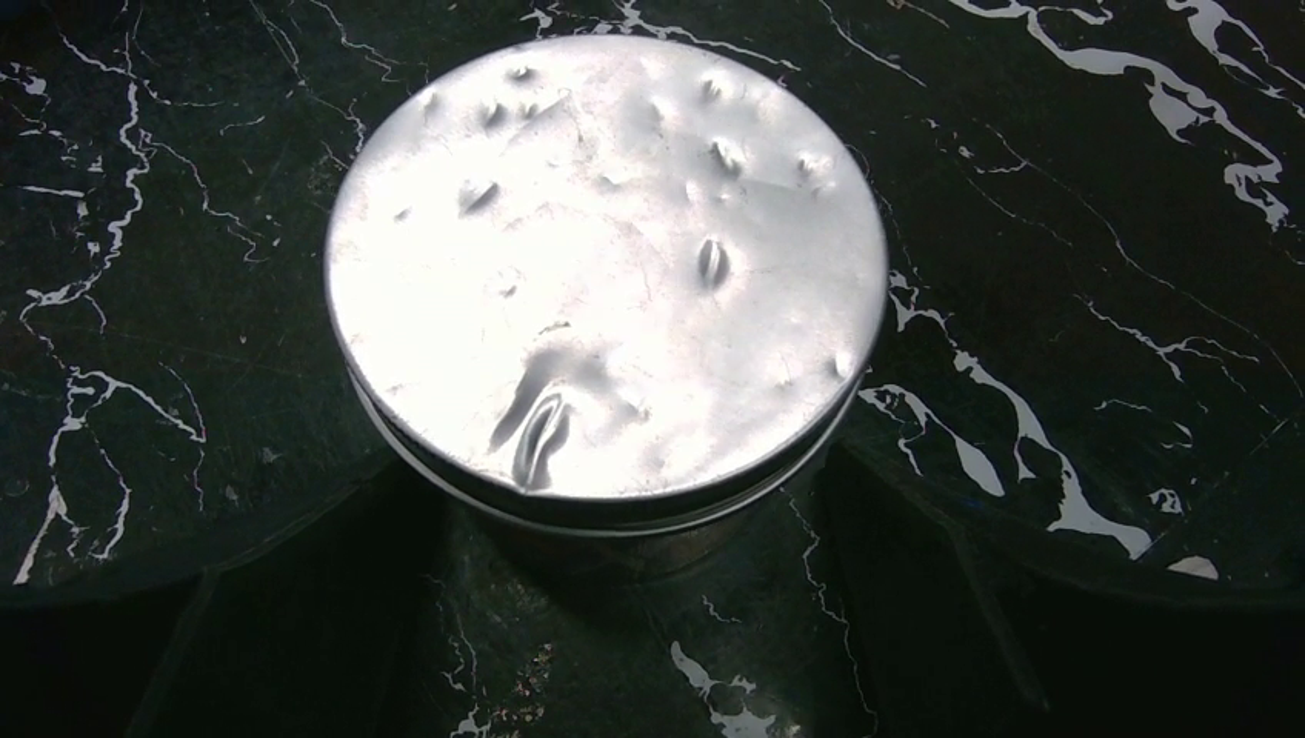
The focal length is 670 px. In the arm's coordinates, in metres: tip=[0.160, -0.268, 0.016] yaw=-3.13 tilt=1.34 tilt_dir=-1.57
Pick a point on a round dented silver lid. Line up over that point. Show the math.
Round dented silver lid: at (610, 262)
Spot straight below the gripper: (629, 454)
Gap right in the image ≈ -0.003 m
Gap up in the image ≈ 0.005 m
Image right, in the arm's axes = (cos(yaw), sin(yaw)) = (cos(-3.13), sin(-3.13)) = (-1.000, -0.012)
Image up, in the arm's axes = (-sin(yaw), cos(yaw)) = (0.012, -1.000)
Move = gap right × image right + gap up × image up = -0.003 × (-1.000, -0.012) + 0.005 × (0.012, -1.000) = (0.003, -0.005) m
Goal = tip + move = (0.160, -0.268) + (0.003, -0.005) = (0.163, -0.273) m
Distance to move = √(0.003² + (-0.005)²) = 0.006 m
Lined up already (within 0.02 m)? 0.006 < 0.02, so yes
